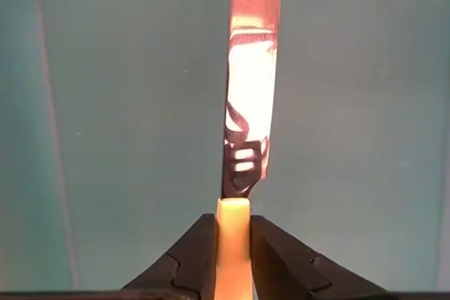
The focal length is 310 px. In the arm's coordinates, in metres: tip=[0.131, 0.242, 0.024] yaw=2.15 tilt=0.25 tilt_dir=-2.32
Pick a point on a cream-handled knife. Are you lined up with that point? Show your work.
Cream-handled knife: pixel (233, 236)
Where the gripper would land: (233, 227)
Gap right in the image ~ -0.001 m
Gap up in the image ~ 0.001 m
Image right, in the arm's axes = (cos(yaw), sin(yaw)) = (cos(2.15), sin(2.15)) = (-0.547, 0.837)
Image up, in the arm's axes = (-sin(yaw), cos(yaw)) = (-0.837, -0.547)
Move = gap right * image right + gap up * image up = -0.001 * (-0.547, 0.837) + 0.001 * (-0.837, -0.547) = (0.000, -0.001) m
Goal = tip + move = (0.131, 0.242) + (0.000, -0.001) = (0.131, 0.241) m
Distance to move = sqrt(0.000**2 + (-0.001)**2) = 0.001 m
Lined up (within 0.02 m)? 0.001 < 0.02, so yes
